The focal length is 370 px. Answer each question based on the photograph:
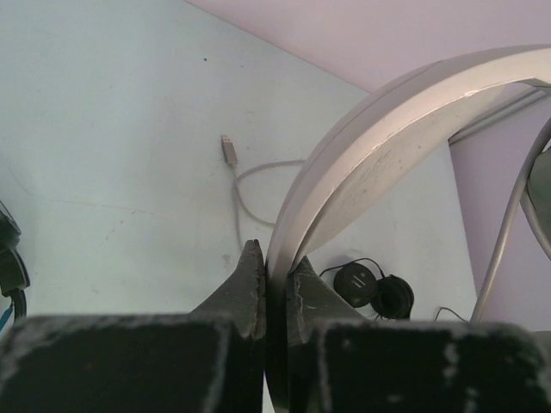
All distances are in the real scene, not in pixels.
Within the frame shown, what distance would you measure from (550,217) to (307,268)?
0.105m

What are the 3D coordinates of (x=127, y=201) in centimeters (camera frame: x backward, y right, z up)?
(-47.6, -18.8, 0.6)

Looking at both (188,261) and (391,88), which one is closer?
(391,88)

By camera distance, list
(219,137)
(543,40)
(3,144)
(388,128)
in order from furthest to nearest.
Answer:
(543,40) > (219,137) > (3,144) > (388,128)

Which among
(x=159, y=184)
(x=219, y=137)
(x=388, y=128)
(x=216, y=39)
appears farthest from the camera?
(x=216, y=39)

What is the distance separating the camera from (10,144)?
1.398 ft

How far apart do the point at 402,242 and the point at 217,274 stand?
1.325 feet

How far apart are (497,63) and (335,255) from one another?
0.550 m

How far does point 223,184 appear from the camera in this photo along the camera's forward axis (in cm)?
55.8

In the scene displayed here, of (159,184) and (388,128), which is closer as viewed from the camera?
(388,128)

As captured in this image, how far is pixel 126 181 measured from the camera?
0.482 meters

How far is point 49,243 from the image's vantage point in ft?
1.359

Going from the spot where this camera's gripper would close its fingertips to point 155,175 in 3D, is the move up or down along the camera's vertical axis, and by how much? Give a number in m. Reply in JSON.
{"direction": "up", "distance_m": 0.061}

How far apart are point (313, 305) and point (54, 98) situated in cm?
50.6

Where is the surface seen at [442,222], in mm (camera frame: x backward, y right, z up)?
(-830, 378, -36)

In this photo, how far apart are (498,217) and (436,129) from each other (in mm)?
875

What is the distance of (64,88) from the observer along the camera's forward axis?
47.9 cm

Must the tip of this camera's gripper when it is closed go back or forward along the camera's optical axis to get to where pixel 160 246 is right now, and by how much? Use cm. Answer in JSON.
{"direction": "forward", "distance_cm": 32.9}

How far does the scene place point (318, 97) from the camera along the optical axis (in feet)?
2.435

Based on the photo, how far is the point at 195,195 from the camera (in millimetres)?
528

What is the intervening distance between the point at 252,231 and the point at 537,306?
0.623m

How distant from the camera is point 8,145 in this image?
42.4cm

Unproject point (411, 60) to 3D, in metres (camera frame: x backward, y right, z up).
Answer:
(-0.755, 0.280, 0.301)

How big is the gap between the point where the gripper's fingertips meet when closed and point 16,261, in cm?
30.5

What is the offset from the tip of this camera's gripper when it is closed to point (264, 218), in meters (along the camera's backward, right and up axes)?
(-0.428, -0.018, 0.000)

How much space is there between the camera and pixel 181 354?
33 mm

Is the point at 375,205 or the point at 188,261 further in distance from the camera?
the point at 375,205
